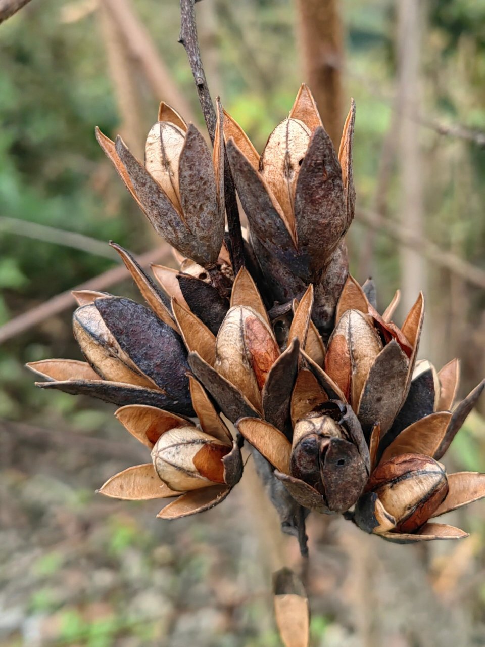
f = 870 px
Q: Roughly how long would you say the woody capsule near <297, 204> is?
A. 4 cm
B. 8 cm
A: A.
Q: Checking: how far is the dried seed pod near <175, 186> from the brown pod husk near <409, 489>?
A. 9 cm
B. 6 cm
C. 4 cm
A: B.
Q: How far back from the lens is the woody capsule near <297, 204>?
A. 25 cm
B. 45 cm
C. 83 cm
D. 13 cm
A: D.
